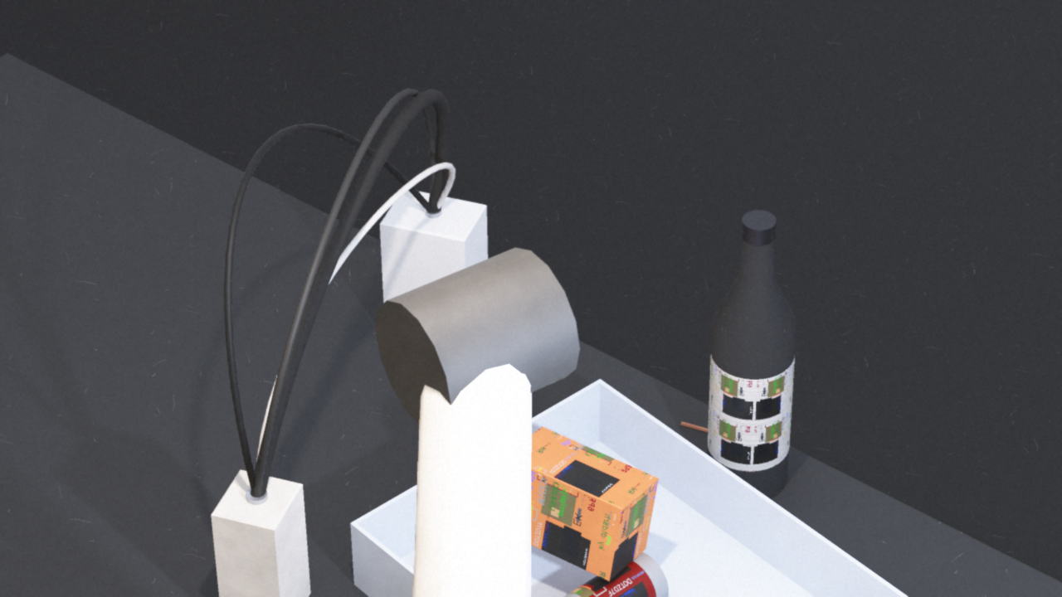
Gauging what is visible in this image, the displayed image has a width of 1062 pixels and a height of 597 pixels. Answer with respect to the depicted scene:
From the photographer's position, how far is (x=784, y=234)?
4323mm

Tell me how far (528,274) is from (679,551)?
809mm

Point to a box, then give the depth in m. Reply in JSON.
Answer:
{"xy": [587, 505], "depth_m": 2.598}

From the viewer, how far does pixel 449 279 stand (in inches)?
77.93

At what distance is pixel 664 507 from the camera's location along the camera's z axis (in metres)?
2.781

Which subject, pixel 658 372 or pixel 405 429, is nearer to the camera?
pixel 405 429

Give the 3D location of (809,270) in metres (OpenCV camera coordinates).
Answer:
(0.395, -0.039, 4.255)

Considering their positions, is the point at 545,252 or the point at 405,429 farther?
the point at 545,252

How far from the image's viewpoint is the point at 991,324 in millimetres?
4155

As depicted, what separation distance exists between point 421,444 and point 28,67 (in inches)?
60.62

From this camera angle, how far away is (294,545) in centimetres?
262.7

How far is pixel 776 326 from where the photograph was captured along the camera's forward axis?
2.674 m

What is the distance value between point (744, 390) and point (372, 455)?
0.377m

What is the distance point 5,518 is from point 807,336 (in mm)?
1619

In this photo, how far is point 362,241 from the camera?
311.2 cm

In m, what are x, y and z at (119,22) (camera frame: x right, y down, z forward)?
(-0.657, -0.440, 4.777)

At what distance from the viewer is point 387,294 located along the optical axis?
2954 millimetres

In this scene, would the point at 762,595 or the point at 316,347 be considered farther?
the point at 316,347
